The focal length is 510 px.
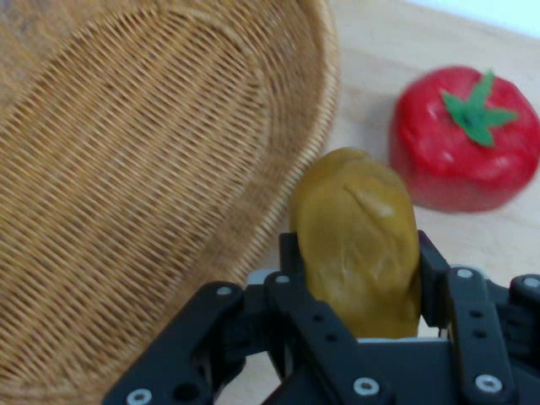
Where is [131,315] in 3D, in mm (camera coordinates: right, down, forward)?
(-82, 67, 301)

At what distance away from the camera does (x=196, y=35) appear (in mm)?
352

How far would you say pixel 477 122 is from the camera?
0.263m

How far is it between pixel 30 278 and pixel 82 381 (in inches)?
2.83

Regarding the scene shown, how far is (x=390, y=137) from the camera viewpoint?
0.954 ft

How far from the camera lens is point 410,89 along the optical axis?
28.1 cm

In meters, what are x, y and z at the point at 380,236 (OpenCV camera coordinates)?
(0.036, 0.011, 0.167)

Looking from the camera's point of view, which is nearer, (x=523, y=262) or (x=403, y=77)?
(x=523, y=262)

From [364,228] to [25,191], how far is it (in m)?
0.252

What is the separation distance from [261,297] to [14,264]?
23.3 cm

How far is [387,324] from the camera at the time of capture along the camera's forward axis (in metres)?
0.166

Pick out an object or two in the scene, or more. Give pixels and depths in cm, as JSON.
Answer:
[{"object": "yellow pepper", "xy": [358, 237], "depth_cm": 16.8}]

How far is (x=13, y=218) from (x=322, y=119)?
0.212 metres

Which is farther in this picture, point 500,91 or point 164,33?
point 164,33

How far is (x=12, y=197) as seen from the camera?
0.333 meters

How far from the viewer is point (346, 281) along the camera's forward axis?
0.165 meters

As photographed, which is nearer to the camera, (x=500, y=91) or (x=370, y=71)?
(x=500, y=91)

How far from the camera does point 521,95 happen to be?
0.898ft
